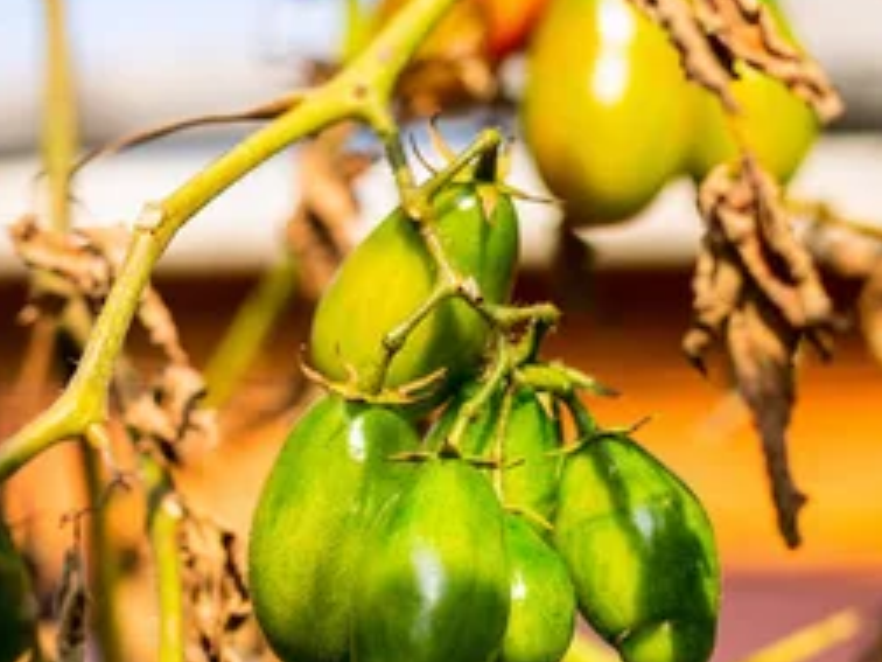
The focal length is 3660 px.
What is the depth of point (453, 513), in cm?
55.8
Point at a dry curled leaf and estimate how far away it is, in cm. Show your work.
Location: (757, 313)
Edge pixels: (740, 162), (792, 544)
Size in pixels = √((792 − 740)² + (544 − 162)²) = 386 px
Real size ≈ 6.5 cm
Distance from the camera = focal length × real size / size in pixels = 3660 × 6.5 / 386 = 61.6 cm
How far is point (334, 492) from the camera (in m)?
0.58
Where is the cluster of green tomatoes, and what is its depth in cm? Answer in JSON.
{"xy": [467, 485], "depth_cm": 56.3}
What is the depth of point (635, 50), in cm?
71.0
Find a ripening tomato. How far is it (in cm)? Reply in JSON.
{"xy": [603, 92], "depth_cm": 71.0}
